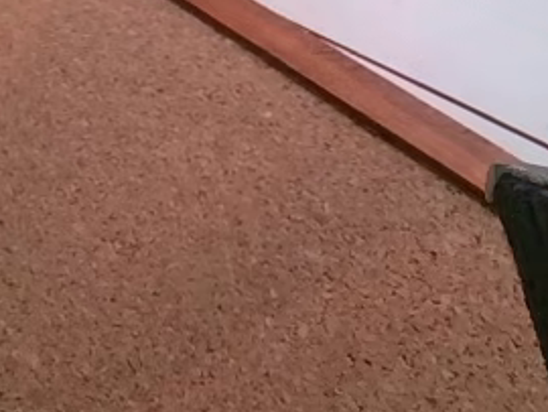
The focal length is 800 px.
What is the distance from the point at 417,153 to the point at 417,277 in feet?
0.147

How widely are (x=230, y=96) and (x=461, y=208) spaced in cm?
8.4

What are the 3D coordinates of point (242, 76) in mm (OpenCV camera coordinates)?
(-11, -45, 275)

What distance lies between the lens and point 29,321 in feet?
0.693

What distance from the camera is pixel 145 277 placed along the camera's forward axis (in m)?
0.221

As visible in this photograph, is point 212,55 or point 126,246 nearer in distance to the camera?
point 126,246

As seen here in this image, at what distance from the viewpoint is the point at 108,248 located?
0.747ft

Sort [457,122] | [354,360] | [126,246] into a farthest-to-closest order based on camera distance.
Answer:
1. [457,122]
2. [126,246]
3. [354,360]

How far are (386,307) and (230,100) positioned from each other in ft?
0.303

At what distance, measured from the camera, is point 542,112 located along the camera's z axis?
27.5cm

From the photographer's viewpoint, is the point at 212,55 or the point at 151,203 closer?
the point at 151,203

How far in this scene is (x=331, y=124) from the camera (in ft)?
0.846

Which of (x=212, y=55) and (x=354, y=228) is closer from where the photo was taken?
(x=354, y=228)

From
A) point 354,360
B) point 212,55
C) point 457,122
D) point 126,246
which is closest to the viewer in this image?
point 354,360

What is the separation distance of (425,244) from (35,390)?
0.110 metres

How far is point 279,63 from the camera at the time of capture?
278mm

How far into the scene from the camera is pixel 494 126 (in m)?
0.270

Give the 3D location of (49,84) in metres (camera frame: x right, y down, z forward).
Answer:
(-0.080, -0.044, 0.277)

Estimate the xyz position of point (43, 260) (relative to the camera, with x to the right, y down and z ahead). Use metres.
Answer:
(-0.066, 0.016, 0.225)

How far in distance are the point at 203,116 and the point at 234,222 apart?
47 millimetres

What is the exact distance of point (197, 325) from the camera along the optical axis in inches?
8.27

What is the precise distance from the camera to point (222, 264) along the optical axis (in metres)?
0.223

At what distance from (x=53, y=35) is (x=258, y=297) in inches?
5.68
